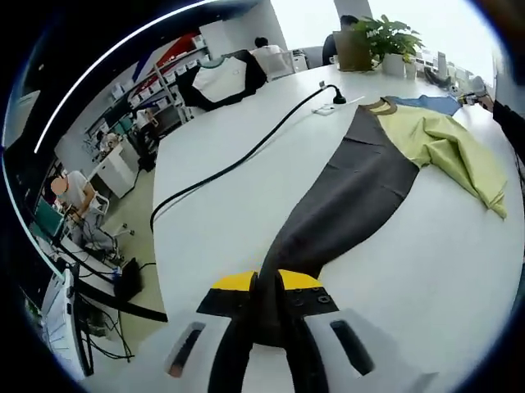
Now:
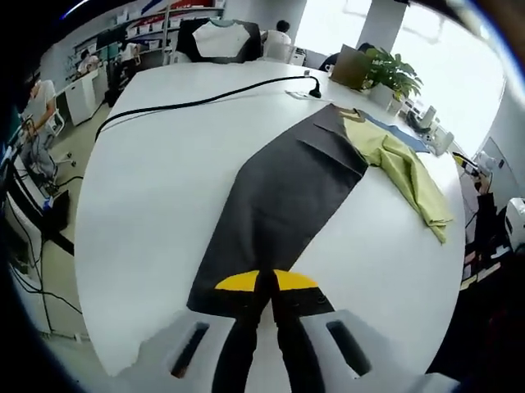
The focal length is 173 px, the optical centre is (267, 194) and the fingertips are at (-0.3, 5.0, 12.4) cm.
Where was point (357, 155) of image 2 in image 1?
[408, 163]
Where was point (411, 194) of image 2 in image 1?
[467, 180]
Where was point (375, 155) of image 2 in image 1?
[423, 153]
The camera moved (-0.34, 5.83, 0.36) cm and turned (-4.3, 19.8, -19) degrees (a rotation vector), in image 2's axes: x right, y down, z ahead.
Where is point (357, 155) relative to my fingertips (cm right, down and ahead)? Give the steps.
Match in image 1: (408, 163)
Lens distortion: too large to triangulate
Depth by eye ≈ 24.9 cm
Right of the camera ≈ 14.5 cm
Down from the camera ≈ -6.4 cm
From the fingertips = (right, down, depth) − fingertips = (14.5, -6.4, 24.9) − (-0.3, 5.0, 12.4) = (14.8, -11.4, 12.5) cm
Between the fingers? no
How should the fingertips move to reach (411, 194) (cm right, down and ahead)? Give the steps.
Match in image 1: (467, 180)
Lens distortion: too large to triangulate
Depth by eye ≈ 21.8 cm
Right of the camera ≈ 24.3 cm
Down from the camera ≈ 0.0 cm
From the fingertips = (right, down, depth) − fingertips = (24.3, 0.0, 21.8) − (-0.3, 5.0, 12.4) = (24.6, -5.0, 9.4) cm
Between the fingers? no
